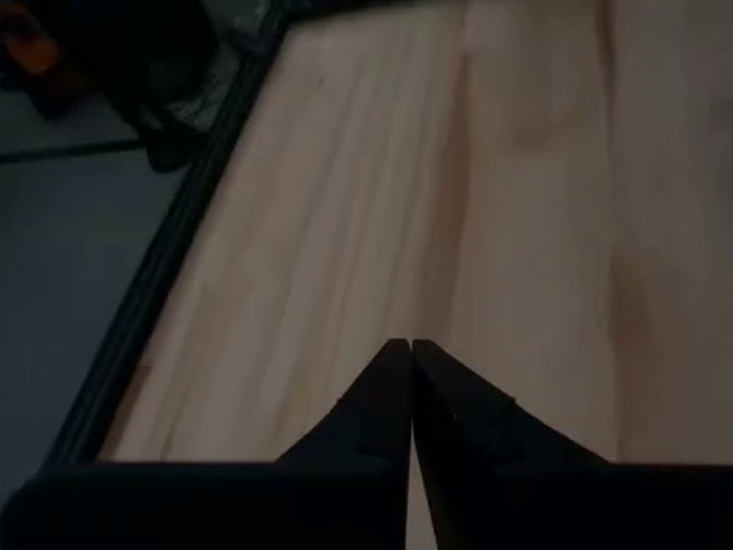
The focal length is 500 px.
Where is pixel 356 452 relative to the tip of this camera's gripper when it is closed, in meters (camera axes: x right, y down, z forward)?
(-0.012, 0.001, -0.050)

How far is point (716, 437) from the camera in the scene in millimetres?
274

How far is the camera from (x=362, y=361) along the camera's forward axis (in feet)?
1.218

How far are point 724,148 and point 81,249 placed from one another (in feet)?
7.077

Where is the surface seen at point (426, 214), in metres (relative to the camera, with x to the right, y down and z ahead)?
(0.052, -0.052, 0.425)

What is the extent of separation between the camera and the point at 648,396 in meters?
0.296

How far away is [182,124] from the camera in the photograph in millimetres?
2129

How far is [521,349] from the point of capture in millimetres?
336

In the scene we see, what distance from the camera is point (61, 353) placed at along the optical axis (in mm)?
1716

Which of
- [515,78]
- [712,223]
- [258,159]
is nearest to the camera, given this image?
[712,223]

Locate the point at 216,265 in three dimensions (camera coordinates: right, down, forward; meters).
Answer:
(-0.144, -0.009, 0.475)

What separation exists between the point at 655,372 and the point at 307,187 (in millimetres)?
338

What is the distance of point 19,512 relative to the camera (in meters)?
0.035

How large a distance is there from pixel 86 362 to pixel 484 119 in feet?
5.407

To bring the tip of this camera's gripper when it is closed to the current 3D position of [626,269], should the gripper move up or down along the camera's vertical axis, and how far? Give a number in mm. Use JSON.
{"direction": "up", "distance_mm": 24}

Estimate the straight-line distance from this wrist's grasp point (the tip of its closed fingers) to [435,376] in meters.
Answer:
0.024

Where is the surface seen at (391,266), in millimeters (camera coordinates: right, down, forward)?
(21, -7, 408)

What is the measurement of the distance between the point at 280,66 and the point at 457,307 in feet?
1.388

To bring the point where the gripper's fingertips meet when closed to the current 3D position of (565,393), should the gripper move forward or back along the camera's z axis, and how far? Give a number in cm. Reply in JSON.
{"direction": "forward", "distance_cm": 20.3}

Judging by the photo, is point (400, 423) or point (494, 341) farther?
point (494, 341)

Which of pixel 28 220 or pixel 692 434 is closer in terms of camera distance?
pixel 692 434

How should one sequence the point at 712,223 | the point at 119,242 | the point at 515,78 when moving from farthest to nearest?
the point at 119,242, the point at 515,78, the point at 712,223

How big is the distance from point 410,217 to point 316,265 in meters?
0.091

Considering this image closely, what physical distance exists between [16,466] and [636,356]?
1824 mm

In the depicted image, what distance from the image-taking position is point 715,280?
1.044 feet

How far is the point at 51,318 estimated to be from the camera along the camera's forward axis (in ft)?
6.001

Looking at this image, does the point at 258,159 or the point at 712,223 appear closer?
the point at 712,223
